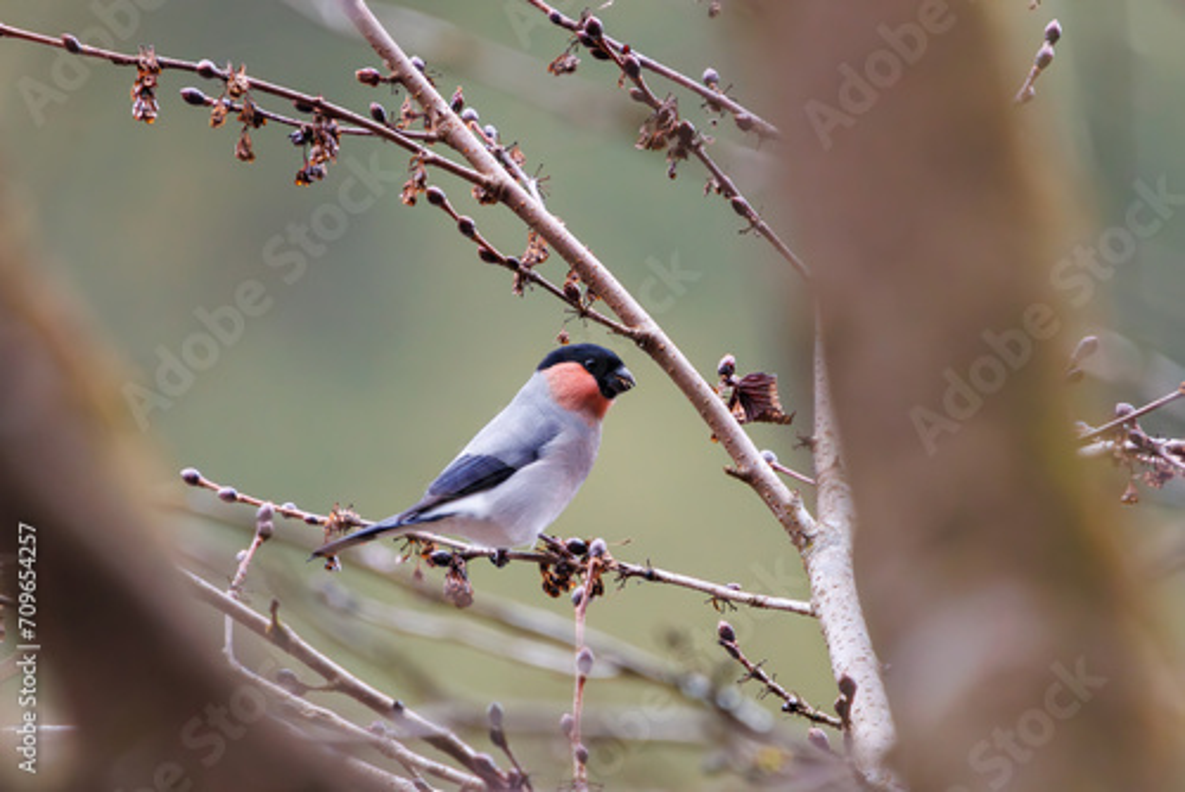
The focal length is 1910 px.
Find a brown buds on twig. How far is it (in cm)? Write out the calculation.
Position in the image: (769, 681)
Edges: (716, 634), (847, 726)
Size in pixels = √((847 - 716)² + (726 - 634)²) = 160 px
Real size ≈ 5.5 cm
Depth = focal length · real size / size in pixels = 1910 · 5.5 / 160 = 65.7 cm
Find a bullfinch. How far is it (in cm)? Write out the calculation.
Position in the image: (520, 458)
Edges: (321, 556), (624, 366)
Size in pixels = √((624 - 321)² + (556 - 366)²) = 358 px
Real size ≈ 16.7 cm
Depth = focal length · real size / size in pixels = 1910 · 16.7 / 358 = 89.1 cm
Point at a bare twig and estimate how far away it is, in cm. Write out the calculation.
Position in the image: (532, 558)
Edges: (186, 482), (811, 610)
Size in pixels = √((811 - 186)² + (610 - 482)²) = 638 px
Real size ≈ 23.5 cm
Depth = focal length · real size / size in pixels = 1910 · 23.5 / 638 = 70.4 cm
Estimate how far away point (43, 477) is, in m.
0.431
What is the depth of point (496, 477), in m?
0.874
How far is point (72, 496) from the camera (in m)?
0.433
